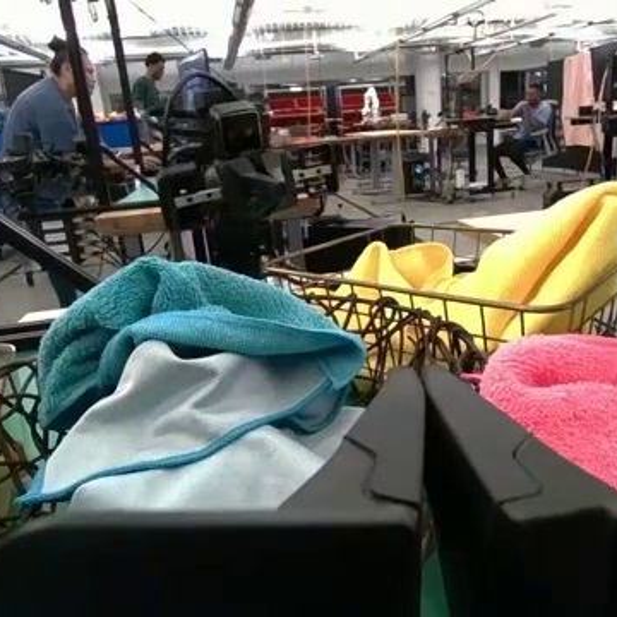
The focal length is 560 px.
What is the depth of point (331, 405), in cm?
35.5
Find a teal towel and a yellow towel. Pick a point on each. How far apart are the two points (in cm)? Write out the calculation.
Teal towel: at (191, 305), depth ≈ 33.8 cm
Yellow towel: at (540, 266), depth ≈ 42.1 cm
Difference in the image plane ≈ 24.3 cm
Depth difference = 42.1 - 33.8 = 8.3 cm
Straight-line distance = √(difference in the image plane² + depth difference²) = √(24.3² + 8.3²) = 25.7 cm
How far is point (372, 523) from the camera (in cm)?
3.3
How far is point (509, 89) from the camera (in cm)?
554.2
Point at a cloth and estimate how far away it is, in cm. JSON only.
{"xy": [216, 429], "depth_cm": 29.4}
